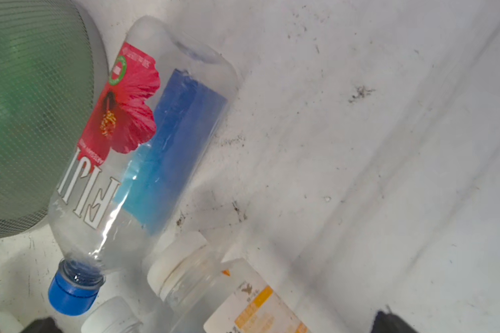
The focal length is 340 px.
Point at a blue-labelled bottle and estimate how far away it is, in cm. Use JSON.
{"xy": [169, 92], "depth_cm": 17.7}
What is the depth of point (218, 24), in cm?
23.4
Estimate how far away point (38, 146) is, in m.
0.226
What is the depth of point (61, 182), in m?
0.200
